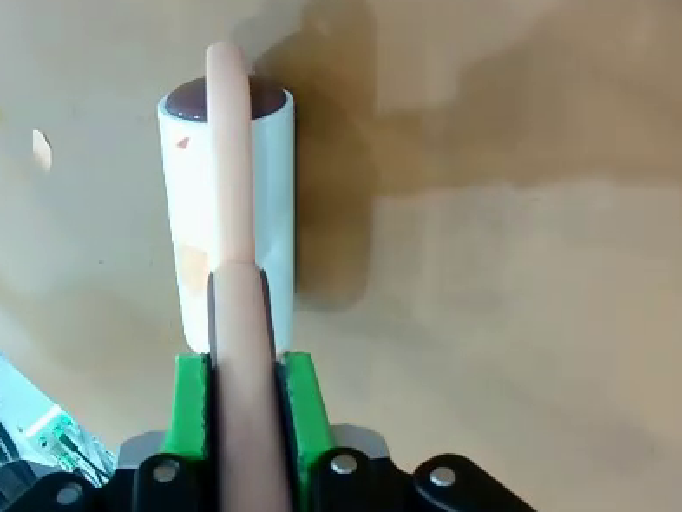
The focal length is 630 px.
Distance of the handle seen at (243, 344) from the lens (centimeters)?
15.1 cm.
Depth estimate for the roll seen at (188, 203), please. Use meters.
0.180 m.
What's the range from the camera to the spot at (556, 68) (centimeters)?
15.4 cm.
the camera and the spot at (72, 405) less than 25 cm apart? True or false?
False.
